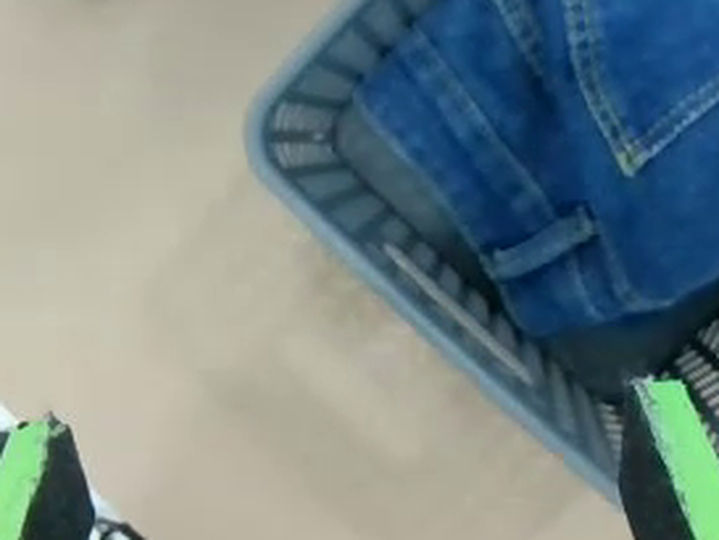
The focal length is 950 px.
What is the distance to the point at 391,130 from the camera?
1.376 feet

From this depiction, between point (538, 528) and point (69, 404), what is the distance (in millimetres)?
253

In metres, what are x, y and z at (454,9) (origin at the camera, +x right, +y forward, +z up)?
(0.041, 0.401, 0.112)

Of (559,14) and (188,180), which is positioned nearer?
(559,14)

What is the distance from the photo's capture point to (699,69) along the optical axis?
1.019 ft

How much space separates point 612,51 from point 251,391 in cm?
24.9

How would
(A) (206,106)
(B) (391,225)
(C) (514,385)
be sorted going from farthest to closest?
(A) (206,106)
(B) (391,225)
(C) (514,385)

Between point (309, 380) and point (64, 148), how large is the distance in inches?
6.78

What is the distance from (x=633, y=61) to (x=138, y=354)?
0.29 m

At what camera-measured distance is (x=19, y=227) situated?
19.11 inches

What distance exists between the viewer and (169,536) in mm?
499

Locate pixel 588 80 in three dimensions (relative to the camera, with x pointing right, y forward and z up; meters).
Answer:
(0.085, 0.345, 0.070)

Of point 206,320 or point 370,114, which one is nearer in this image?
point 370,114

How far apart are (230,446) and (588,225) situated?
218mm

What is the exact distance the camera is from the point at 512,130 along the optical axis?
1.301 feet

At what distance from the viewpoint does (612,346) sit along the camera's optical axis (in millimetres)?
452

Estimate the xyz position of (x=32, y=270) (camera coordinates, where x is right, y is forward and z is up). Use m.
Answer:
(-0.172, 0.488, -0.002)

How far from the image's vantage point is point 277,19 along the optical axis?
456mm

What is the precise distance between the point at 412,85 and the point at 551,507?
0.733ft

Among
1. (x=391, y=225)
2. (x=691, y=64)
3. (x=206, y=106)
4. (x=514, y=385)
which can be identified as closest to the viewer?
(x=691, y=64)

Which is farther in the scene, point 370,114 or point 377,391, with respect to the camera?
point 377,391

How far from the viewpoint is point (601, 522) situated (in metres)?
0.47

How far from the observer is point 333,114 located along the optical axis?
16.96 inches
